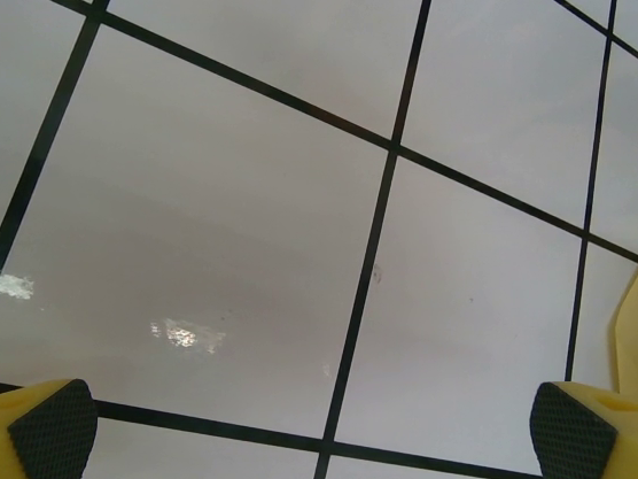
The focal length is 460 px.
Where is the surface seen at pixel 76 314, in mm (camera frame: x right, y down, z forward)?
(-62, 19, 113)

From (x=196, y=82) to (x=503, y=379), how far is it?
14.7 cm

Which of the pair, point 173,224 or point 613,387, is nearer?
point 173,224

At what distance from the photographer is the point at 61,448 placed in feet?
0.271

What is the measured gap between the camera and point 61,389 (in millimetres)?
84

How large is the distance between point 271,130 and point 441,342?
0.302 ft

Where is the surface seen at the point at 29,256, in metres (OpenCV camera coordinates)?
(-0.072, 0.004, 0.110)

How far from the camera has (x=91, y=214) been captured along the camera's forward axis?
117 mm

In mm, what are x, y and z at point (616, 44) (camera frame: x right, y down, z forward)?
(142, -93, 218)

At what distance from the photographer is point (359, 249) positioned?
0.149 m

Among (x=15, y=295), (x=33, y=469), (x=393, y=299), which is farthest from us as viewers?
(x=393, y=299)

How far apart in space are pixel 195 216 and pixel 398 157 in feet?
0.241

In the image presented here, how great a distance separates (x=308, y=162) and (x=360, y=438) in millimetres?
88

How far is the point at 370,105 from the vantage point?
156 mm

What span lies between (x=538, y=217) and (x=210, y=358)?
139 mm

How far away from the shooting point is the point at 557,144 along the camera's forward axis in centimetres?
19.4

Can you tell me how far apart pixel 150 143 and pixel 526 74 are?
154 mm

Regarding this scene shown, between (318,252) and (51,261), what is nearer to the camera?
(51,261)

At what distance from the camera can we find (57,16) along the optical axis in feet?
0.387

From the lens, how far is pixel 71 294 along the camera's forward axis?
0.371 ft

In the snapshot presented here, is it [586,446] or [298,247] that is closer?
[586,446]

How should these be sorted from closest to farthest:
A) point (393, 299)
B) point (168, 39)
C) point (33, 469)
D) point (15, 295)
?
1. point (33, 469)
2. point (15, 295)
3. point (168, 39)
4. point (393, 299)

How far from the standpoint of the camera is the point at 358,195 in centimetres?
15.1
